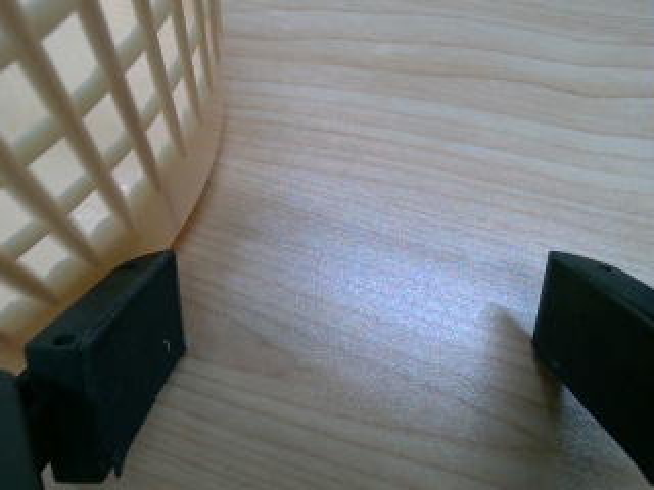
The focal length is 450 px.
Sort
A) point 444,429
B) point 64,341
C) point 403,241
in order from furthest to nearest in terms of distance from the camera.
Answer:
point 403,241, point 444,429, point 64,341

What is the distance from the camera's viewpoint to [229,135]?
13.1 cm

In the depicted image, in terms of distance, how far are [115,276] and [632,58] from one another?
169 millimetres

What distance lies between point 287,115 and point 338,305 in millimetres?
63

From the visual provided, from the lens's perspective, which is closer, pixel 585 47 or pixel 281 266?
pixel 281 266

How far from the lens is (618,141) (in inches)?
5.12

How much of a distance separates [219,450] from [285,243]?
50mm

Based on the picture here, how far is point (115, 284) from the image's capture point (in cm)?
7.3

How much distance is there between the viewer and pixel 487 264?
111mm

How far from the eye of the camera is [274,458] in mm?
89

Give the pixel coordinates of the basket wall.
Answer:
(39, 154)

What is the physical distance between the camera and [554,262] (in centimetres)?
8.2

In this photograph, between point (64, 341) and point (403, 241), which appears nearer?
point (64, 341)

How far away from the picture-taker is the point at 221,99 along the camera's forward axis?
12.6 cm

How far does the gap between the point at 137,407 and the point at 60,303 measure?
0.078 ft

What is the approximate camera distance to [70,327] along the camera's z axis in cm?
6.1

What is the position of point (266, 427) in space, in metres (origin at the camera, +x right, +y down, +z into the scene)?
(-0.013, 0.038, 0.092)

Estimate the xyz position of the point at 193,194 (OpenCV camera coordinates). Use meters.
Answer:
(-0.035, -0.013, 0.114)
